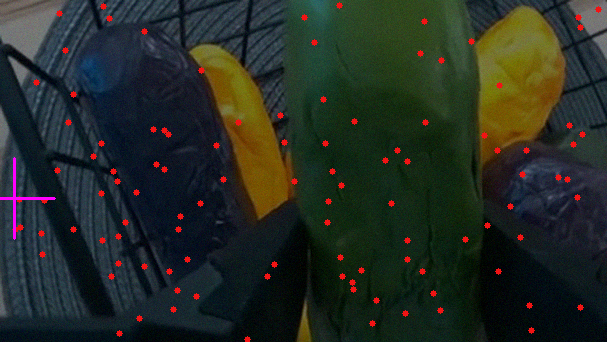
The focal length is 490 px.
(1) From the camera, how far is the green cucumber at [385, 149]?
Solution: I'd estimate 8.3 centimeters.
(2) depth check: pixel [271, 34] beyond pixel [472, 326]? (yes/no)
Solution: yes
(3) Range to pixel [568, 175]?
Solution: 19.1 centimeters or so.
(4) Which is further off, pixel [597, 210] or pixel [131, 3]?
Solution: Pixel [131, 3] sits farther back.
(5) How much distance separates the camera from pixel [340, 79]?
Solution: I'd estimate 8.0 centimeters.
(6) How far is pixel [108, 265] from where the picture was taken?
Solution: 22.5 centimeters from the camera.
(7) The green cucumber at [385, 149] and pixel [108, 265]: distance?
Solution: They're about 17.8 centimeters apart.
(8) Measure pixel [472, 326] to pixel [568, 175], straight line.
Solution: Just about 12.5 centimeters.
